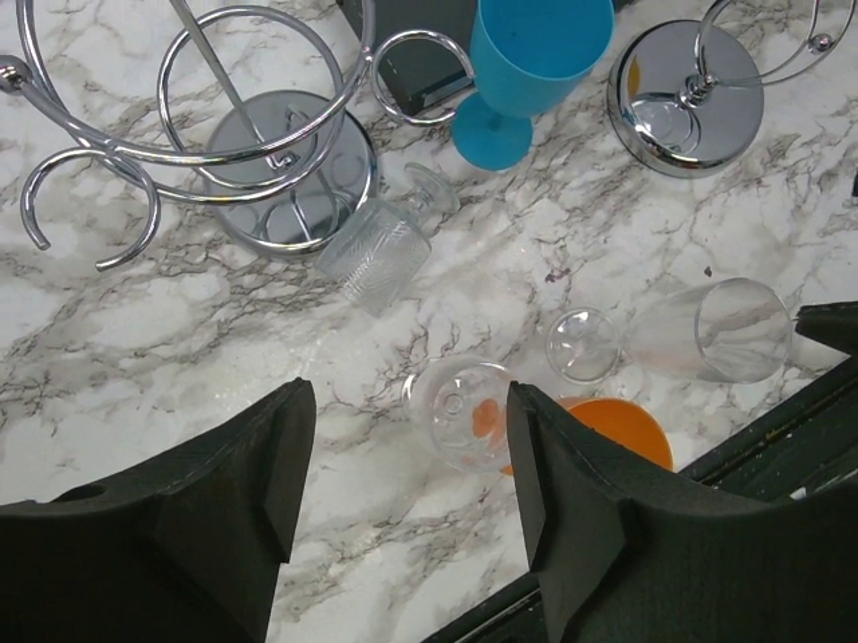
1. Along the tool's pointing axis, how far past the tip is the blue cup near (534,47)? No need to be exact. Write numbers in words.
three hundred twenty-two millimetres
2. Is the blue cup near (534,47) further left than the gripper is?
no
